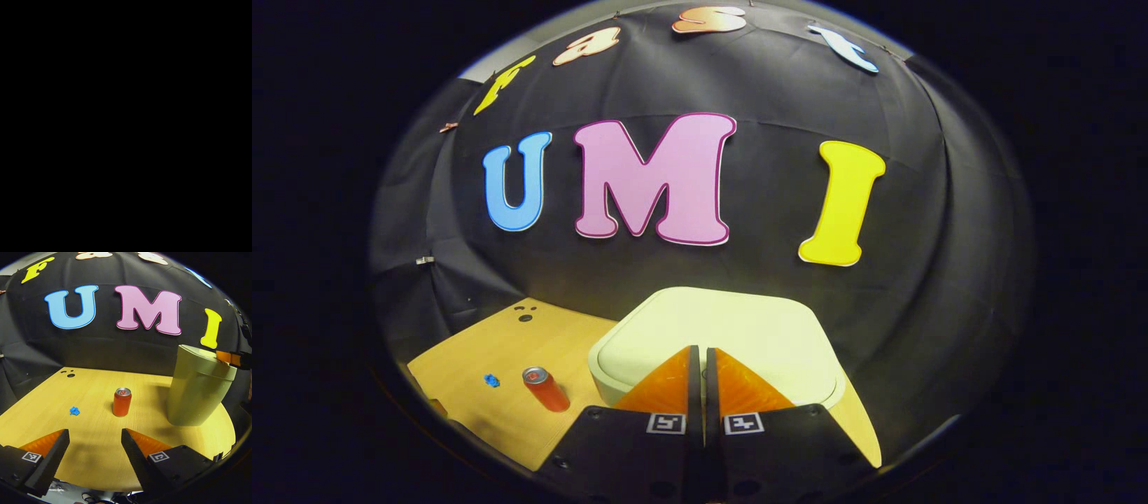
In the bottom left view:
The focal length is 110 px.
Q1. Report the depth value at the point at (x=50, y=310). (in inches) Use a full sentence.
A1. The distance from the camera to the point at (x=50, y=310) comes out to 17.8 inches.

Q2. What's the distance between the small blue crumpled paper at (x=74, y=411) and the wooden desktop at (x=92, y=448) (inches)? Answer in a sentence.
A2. The vector from the small blue crumpled paper at (x=74, y=411) to the wooden desktop at (x=92, y=448) has a length of 7.5 inches.

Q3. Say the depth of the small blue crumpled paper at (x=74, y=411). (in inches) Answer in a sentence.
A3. The z-distance from the camera to the small blue crumpled paper at (x=74, y=411) is 15.1 inches.

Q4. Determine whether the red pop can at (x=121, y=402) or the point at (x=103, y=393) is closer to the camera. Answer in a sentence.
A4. The nearer to the camera, of the red pop can at (x=121, y=402) and the point at (x=103, y=393), is the red pop can at (x=121, y=402).

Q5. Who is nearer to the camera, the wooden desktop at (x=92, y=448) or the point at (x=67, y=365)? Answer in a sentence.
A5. In the depth comparison of the wooden desktop at (x=92, y=448) and the point at (x=67, y=365), the closer one is the wooden desktop at (x=92, y=448).

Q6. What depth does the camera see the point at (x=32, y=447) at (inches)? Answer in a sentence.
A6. Looking through the camera, the point at (x=32, y=447) is about 2.4 inches away.

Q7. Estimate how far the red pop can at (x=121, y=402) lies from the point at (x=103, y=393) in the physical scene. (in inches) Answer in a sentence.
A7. The estimated distance from the red pop can at (x=121, y=402) to the point at (x=103, y=393) is 7.5 inches.

